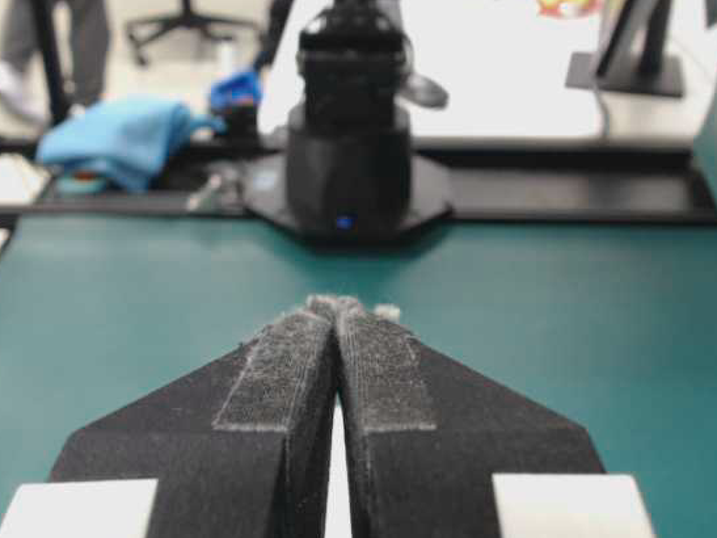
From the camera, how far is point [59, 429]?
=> 0.553 meters
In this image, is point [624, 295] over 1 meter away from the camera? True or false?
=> False
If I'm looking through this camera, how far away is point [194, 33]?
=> 3.417 meters
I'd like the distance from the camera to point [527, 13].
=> 1.528 meters
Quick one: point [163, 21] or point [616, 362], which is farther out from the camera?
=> Point [163, 21]
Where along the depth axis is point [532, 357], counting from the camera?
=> 0.645 meters
